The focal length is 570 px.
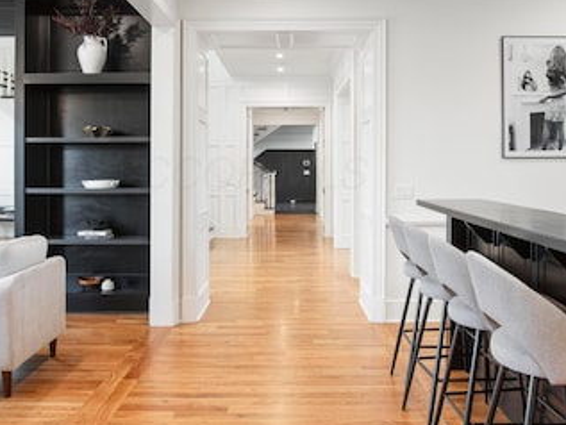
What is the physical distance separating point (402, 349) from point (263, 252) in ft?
14.9

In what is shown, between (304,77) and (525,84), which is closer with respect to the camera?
(525,84)

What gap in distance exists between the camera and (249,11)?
468cm

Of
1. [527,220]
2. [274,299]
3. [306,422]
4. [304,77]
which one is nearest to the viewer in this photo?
[527,220]

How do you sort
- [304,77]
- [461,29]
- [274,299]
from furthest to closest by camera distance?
[304,77] > [274,299] > [461,29]

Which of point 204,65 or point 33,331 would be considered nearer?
point 33,331

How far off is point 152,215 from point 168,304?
74 centimetres

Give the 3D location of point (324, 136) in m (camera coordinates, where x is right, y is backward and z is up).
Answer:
(0.76, -10.89, 1.46)

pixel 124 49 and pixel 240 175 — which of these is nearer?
pixel 124 49

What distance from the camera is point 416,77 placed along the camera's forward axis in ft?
15.8

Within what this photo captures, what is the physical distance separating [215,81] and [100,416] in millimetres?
7217

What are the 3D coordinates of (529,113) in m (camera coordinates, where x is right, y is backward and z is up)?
(2.05, -4.85, 0.84)

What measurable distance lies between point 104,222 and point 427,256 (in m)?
3.21

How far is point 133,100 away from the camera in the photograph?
5093mm

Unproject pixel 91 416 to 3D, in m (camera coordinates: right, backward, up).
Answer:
(-1.01, -3.04, -1.07)

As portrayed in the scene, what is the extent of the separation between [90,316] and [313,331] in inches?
76.2

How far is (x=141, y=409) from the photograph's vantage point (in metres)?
3.15

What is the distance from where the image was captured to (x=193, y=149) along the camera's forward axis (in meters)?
4.80

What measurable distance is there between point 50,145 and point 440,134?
3453 mm

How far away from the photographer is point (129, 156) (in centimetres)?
515

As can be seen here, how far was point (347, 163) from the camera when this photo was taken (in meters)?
8.99

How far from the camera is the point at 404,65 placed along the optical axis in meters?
4.80

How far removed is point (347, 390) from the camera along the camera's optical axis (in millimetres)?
3475
